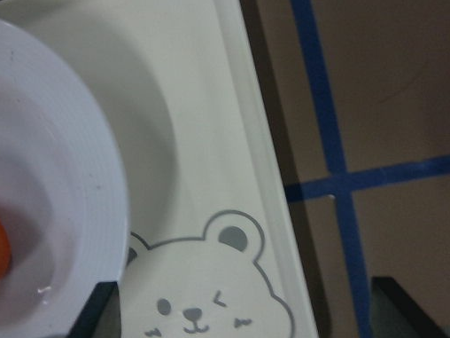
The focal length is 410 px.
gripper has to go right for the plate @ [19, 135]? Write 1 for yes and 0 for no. 0
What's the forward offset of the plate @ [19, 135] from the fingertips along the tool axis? The plate @ [19, 135] is 9.3 centimeters ahead.
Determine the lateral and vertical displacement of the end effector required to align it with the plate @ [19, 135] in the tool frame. Move the gripper 12.8 centimeters left and 5.1 centimeters up.
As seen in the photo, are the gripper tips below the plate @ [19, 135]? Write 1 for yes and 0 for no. 1.
